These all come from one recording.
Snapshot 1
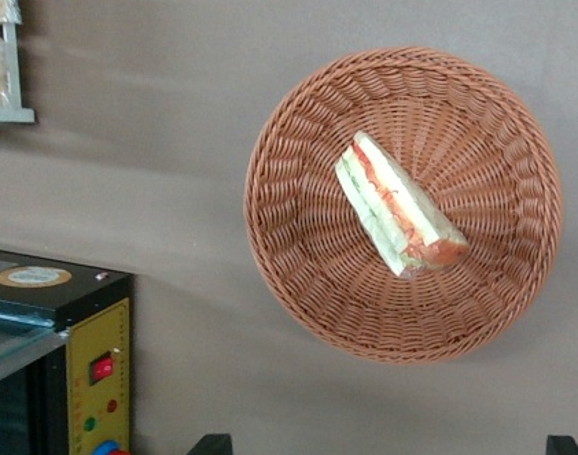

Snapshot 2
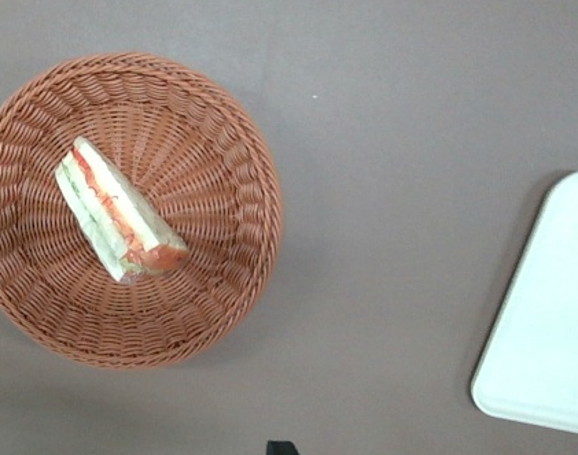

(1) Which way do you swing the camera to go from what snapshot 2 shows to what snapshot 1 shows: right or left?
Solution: left
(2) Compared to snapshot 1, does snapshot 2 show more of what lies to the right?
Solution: yes
